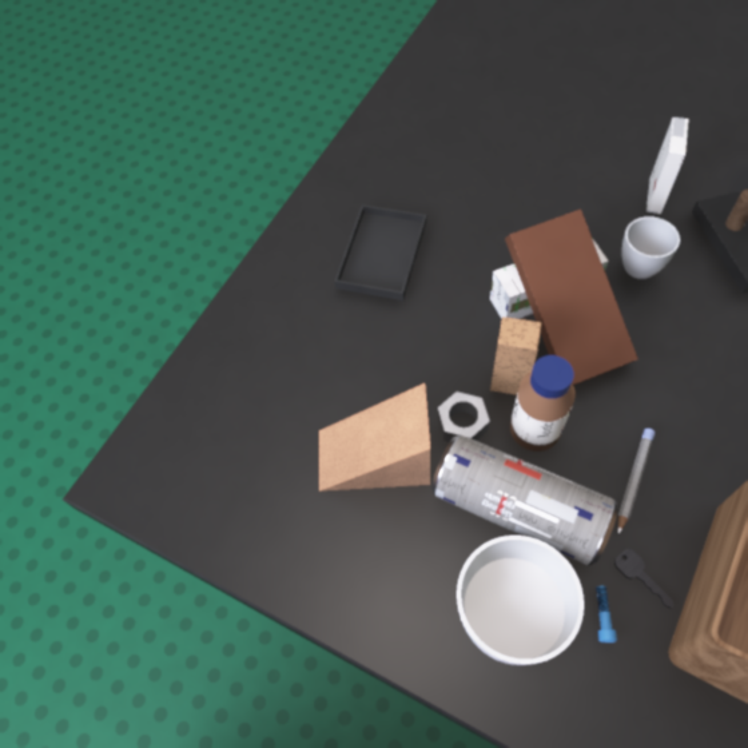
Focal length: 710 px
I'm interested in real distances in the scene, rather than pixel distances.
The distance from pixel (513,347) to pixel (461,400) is 0.071 m.
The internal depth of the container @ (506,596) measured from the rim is 0.037 m.
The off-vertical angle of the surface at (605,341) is 62°.
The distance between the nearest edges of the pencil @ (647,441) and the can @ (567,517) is 0.010 m.
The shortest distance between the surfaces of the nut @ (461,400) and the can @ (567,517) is 0.006 m.
